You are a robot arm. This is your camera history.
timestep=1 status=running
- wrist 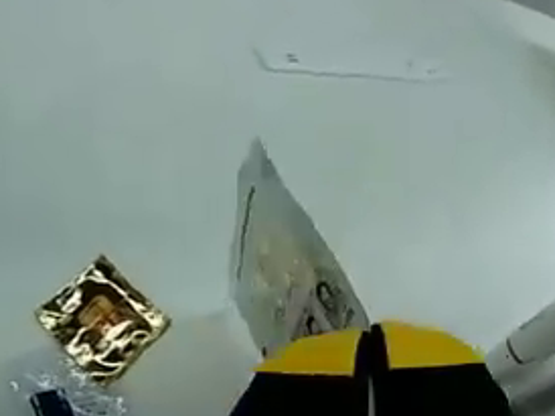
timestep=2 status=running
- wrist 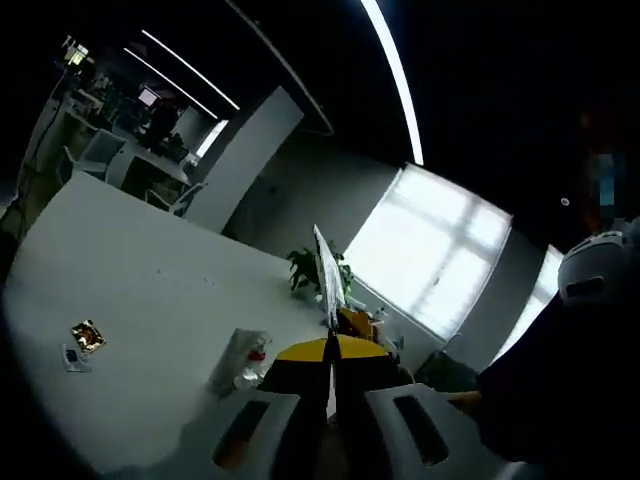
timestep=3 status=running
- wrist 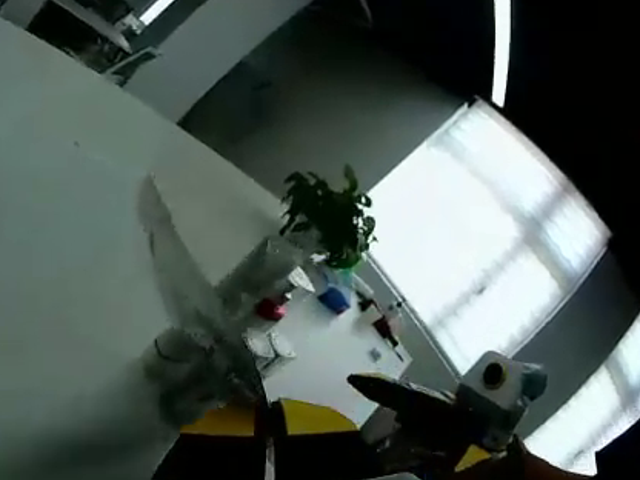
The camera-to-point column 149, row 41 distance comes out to 2331mm.
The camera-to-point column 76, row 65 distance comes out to 643mm.
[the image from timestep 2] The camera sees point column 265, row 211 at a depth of 3701mm.
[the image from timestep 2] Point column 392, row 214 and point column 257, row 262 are 2062mm apart.
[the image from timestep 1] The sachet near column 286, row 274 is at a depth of 158mm.
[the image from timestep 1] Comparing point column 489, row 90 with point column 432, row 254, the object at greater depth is point column 489, row 90.
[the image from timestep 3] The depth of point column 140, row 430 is 207mm.
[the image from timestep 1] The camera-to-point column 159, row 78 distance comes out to 404mm.
